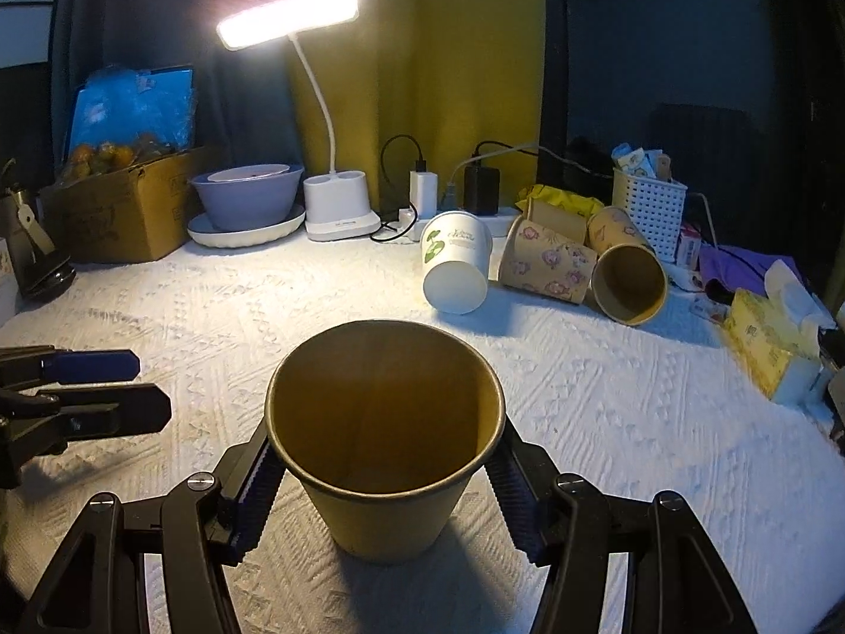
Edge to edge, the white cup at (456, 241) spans fifty-six millimetres.
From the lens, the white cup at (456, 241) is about two hundred ninety-six millimetres away.
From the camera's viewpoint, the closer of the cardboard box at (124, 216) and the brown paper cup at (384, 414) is the brown paper cup.
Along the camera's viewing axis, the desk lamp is four hundred ninety millimetres out.
